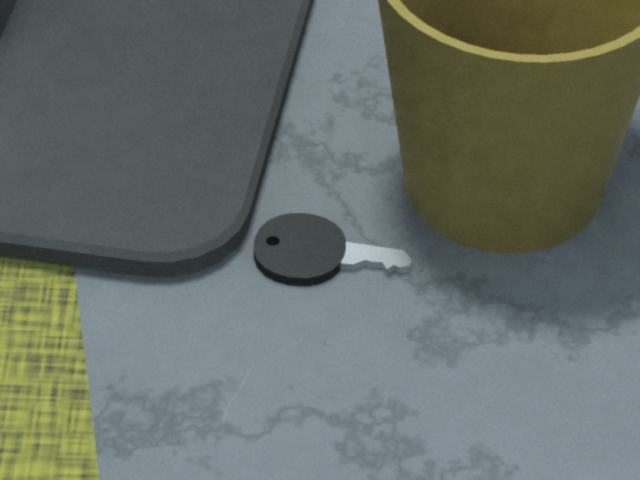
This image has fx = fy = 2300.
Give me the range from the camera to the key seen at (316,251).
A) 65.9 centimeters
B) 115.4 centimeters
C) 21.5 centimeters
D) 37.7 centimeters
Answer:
A
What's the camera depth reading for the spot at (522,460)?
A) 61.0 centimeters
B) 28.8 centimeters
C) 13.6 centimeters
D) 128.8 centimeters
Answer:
A
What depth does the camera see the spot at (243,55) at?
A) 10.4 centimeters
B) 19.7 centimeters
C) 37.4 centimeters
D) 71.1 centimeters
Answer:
D
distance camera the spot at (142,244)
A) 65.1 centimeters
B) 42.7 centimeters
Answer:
A
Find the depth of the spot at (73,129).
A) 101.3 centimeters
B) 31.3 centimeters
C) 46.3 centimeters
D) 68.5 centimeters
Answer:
D
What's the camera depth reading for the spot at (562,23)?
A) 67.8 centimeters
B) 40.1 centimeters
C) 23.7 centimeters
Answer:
A
